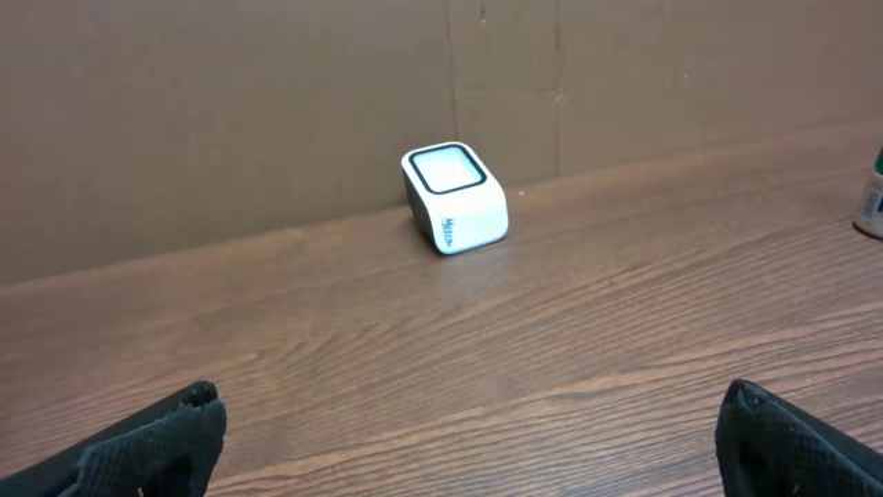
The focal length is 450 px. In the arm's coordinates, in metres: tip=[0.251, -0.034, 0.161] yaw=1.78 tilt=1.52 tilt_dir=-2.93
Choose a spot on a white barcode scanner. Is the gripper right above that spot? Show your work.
White barcode scanner: at (455, 192)
Where the gripper would land: below the image
Error right in the image ~ 0.005 m
Error up in the image ~ 0.384 m
Image right, in the arm's axes = (cos(yaw), sin(yaw)) = (cos(1.78), sin(1.78)) = (-0.208, 0.978)
Image up, in the arm's axes = (-sin(yaw), cos(yaw)) = (-0.978, -0.208)
Move = error right * image right + error up * image up = 0.005 * (-0.208, 0.978) + 0.384 * (-0.978, -0.208) = (-0.377, -0.075) m
New position = tip + move = (0.251, -0.034) + (-0.377, -0.075) = (-0.126, -0.109) m
Length of the move = sqrt((-0.377)**2 + (-0.075)**2) = 0.384 m
Lined up (within 0.02 m)? 0.384 >= 0.02, so no
